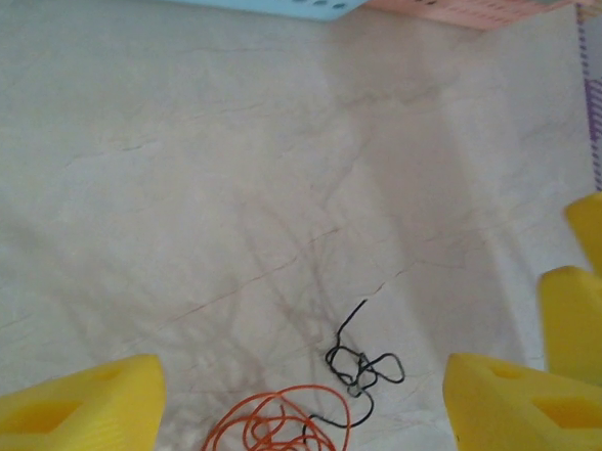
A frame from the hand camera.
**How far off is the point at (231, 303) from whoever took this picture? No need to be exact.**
203 mm.

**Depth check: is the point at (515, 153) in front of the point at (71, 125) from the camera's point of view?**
Nope.

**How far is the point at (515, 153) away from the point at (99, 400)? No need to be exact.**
426 mm.

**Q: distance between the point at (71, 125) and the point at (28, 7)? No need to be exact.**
47 mm.

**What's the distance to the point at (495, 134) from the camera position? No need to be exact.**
376 mm.

